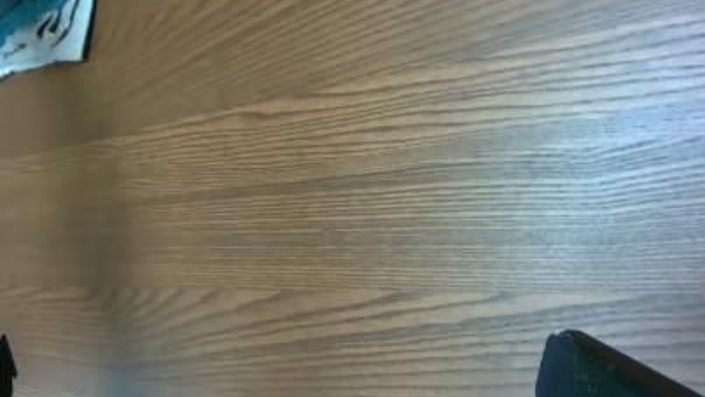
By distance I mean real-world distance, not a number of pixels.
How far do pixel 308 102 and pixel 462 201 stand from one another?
152 mm

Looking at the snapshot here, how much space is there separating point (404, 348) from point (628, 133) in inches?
8.19

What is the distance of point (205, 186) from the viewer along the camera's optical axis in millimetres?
524

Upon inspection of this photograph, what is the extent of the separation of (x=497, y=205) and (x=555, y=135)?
2.31 inches

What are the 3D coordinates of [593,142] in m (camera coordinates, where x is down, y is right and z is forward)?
(-0.036, 0.148, 0.374)

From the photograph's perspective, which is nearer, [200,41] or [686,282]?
[686,282]

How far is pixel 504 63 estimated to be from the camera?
399 millimetres

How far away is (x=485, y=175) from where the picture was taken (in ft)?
1.331

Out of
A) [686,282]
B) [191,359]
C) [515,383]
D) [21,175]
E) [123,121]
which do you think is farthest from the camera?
[21,175]

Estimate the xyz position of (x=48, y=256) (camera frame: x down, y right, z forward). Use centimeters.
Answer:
(7.0, -36.3, 64.1)

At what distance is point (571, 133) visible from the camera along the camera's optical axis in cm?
38.1

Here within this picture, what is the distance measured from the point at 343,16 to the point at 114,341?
1.336 feet

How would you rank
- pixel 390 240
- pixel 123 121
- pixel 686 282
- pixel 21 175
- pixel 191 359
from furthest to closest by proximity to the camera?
1. pixel 21 175
2. pixel 123 121
3. pixel 191 359
4. pixel 390 240
5. pixel 686 282

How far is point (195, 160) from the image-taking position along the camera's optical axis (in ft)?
1.746

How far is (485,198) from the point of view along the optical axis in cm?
40.6

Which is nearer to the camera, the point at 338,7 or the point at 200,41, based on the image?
the point at 338,7

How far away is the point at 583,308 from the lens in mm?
378

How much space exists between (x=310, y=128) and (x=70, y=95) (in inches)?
13.43

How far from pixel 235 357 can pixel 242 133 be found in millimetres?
199

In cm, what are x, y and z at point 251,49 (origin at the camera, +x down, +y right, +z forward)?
(-13.5, -9.3, 50.1)

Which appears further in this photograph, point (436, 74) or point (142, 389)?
point (142, 389)

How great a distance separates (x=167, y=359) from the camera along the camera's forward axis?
21.53 inches

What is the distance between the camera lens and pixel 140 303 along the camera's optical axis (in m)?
0.564
